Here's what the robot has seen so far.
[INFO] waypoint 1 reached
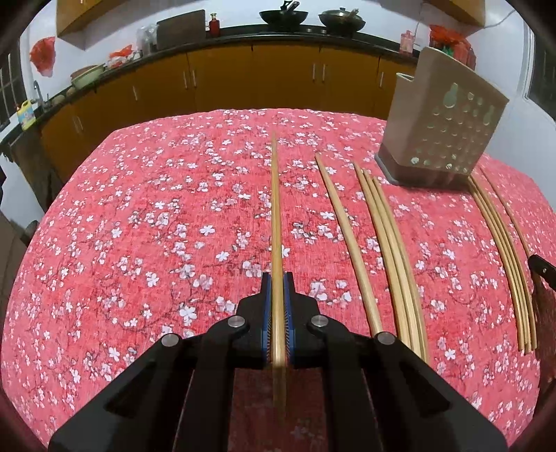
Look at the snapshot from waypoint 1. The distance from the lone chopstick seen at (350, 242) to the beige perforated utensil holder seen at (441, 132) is 141 mm.
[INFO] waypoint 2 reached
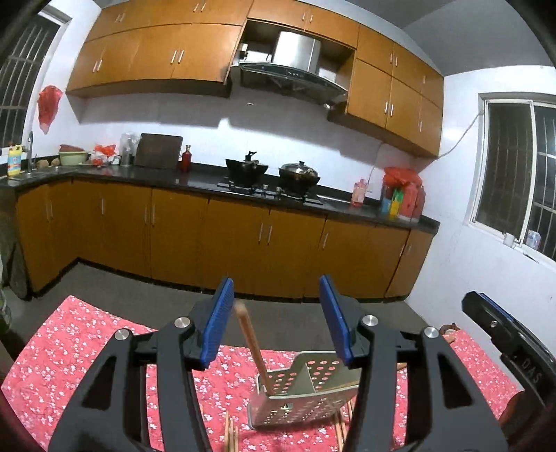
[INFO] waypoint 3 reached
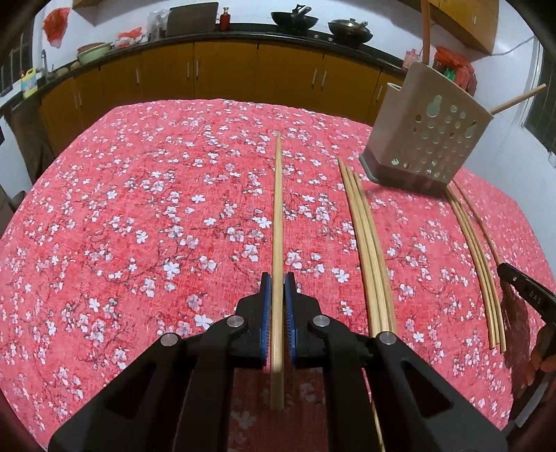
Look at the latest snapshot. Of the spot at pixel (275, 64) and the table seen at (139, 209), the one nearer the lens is the table seen at (139, 209).
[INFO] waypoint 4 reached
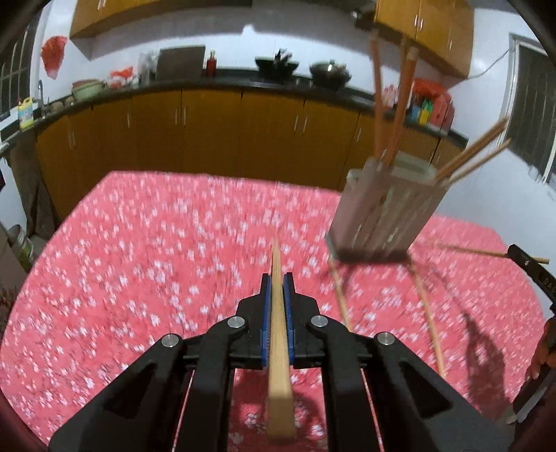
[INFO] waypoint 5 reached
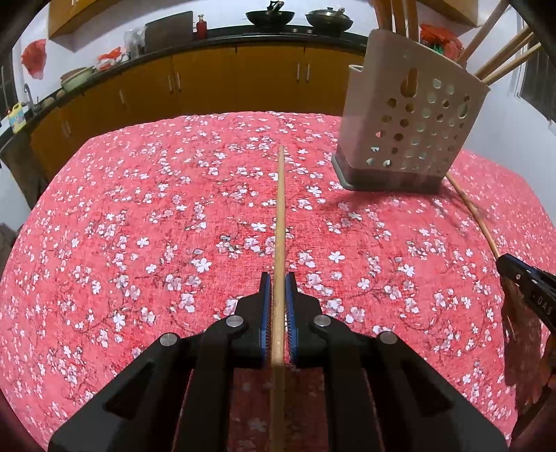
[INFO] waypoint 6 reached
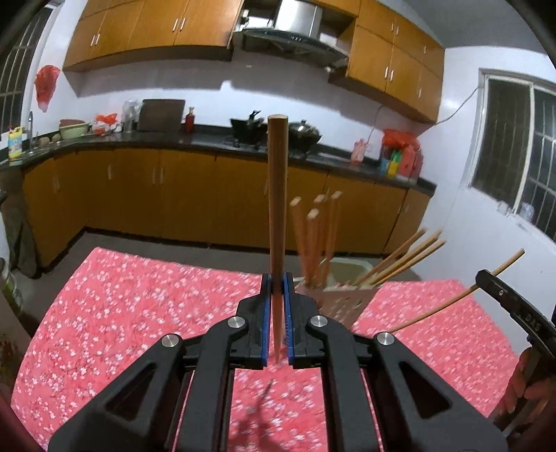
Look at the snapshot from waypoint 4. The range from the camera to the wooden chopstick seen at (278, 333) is 76 mm.
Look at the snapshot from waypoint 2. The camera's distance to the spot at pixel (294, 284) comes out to 1511 mm.
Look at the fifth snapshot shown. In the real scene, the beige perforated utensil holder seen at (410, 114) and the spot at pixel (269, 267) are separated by 158 mm, point to point.
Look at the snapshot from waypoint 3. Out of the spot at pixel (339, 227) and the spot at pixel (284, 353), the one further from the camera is the spot at pixel (339, 227).
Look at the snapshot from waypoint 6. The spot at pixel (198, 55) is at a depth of 1231 mm.
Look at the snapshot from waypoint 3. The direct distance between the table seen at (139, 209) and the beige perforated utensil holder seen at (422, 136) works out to 273 mm.
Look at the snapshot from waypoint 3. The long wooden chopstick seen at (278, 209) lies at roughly 165 mm from the camera.
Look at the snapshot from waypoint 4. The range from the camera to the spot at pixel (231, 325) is 71 mm.
